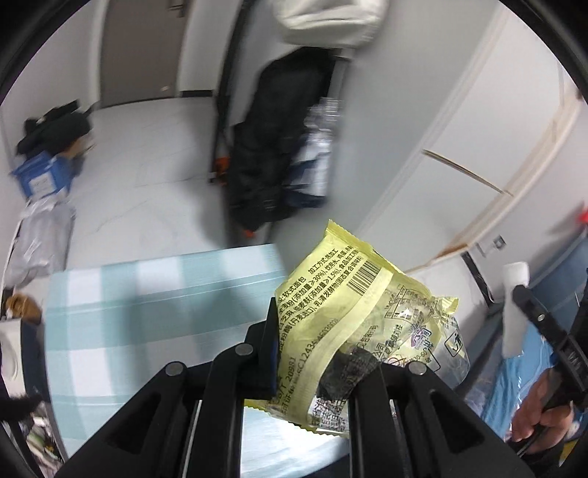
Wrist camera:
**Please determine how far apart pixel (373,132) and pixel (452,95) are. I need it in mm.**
157 millimeters.

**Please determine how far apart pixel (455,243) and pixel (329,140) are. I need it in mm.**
1152 millimeters.

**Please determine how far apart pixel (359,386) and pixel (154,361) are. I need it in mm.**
300 millimeters.

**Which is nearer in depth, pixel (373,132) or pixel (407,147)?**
Pixel (407,147).

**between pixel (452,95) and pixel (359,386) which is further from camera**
Pixel (452,95).

